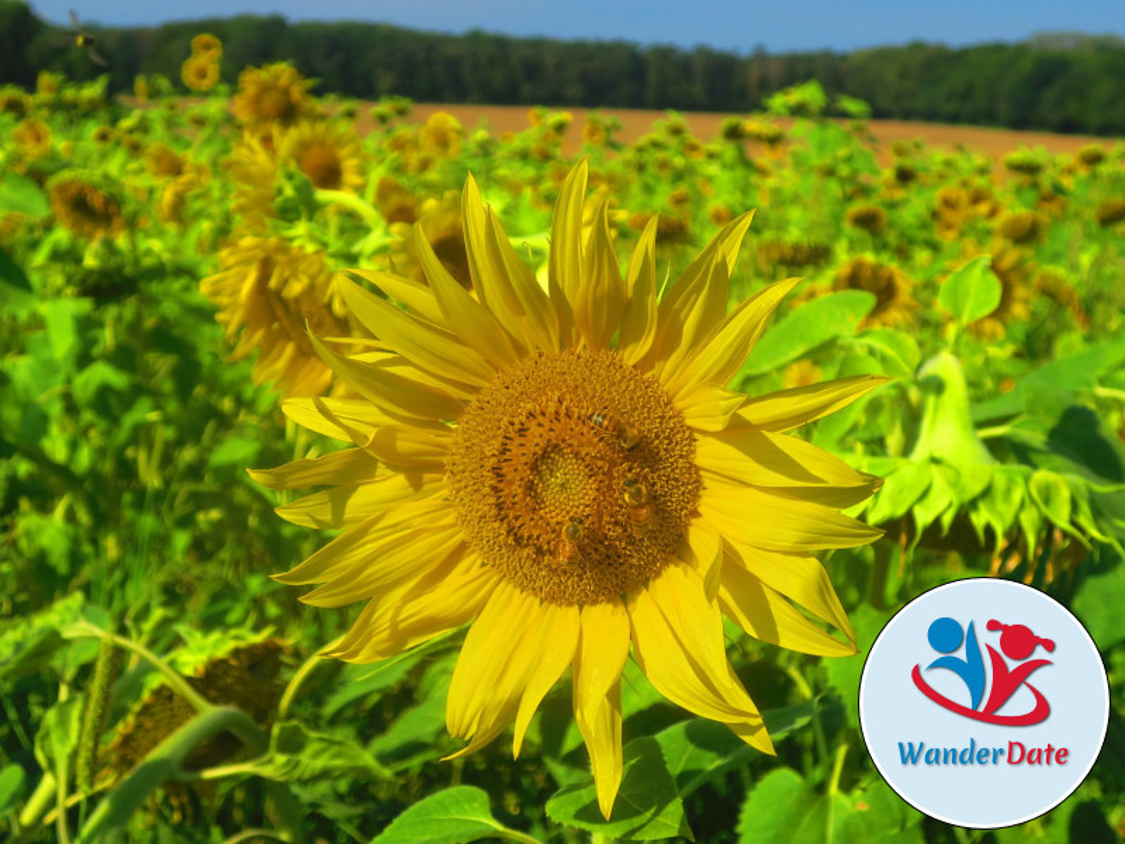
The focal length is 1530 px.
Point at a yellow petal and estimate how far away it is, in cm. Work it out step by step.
Pixel: (779, 521)
Opposite edges: (699, 504), (878, 538)
Span in pixels = √((878 - 699)² + (538 - 504)²) = 182 px
Real span ≈ 5.9 cm
Depth = focal length × real span / span in pixels = 1530 × 5.9 / 182 = 49.6 cm
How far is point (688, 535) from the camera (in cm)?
52.6
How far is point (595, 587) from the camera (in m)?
0.527
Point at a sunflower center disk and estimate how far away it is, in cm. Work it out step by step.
Pixel: (573, 476)
Opposite edges: (528, 357), (620, 594)
Span in pixels = √((620 - 528)² + (594 - 357)²) = 254 px
Real span ≈ 8.8 cm
Depth = focal length × real span / span in pixels = 1530 × 8.8 / 254 = 53.0 cm
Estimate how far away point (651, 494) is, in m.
0.524
